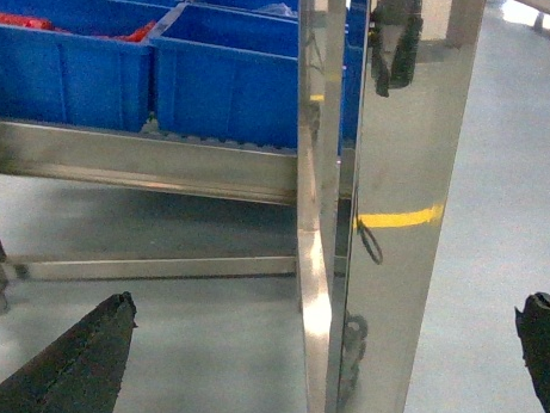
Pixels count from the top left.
| viewer distance to the spot at (210, 110) | 86.7 cm. |
| depth reading for the spot at (173, 155) | 85.3 cm. |
| estimated depth of the spot at (13, 290) | 94.7 cm. |
| camera range to the spot at (229, 121) | 88.0 cm. |
| camera range to the spot at (415, 326) | 22.5 cm. |
